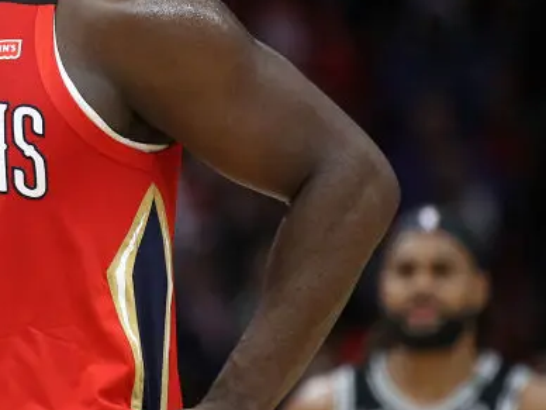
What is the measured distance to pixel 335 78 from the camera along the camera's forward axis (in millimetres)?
30599

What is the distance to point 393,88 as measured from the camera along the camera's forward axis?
30996mm

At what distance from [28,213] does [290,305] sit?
0.51 m

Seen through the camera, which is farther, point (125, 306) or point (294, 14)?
point (294, 14)

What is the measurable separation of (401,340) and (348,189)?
643cm

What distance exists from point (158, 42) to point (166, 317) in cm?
53

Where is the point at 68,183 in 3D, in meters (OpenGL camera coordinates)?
(-0.37, 0.04, -8.38)

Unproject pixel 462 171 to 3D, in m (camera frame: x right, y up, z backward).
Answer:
(1.21, 0.22, -29.55)

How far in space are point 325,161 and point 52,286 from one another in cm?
58

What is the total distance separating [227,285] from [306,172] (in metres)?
18.3

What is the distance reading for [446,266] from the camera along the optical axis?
14.9m

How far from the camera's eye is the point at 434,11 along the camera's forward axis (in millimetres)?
32263

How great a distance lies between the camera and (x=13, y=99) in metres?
8.44

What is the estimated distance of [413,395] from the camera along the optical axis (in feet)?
48.7

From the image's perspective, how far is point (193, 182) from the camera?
28.1 m

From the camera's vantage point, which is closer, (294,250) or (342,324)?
(294,250)

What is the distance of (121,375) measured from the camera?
832cm

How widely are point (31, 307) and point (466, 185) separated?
2130 centimetres

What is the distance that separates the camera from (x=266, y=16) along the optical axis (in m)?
30.9

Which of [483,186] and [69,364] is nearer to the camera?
[69,364]

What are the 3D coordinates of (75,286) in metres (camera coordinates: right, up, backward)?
(-0.36, -0.15, -8.32)
